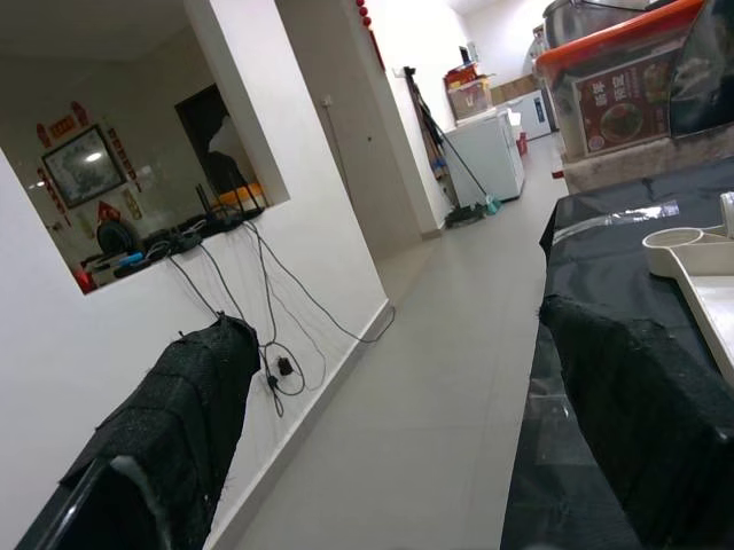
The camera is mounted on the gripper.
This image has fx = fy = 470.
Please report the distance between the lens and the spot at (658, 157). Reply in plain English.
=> The scene depth at the spot at (658, 157) is 1041 mm.
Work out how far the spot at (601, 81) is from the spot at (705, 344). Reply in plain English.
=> The estimated distance from the spot at (705, 344) to the spot at (601, 81) is 935 mm.
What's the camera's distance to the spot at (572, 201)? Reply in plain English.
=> The camera is separated from the spot at (572, 201) by 823 mm.
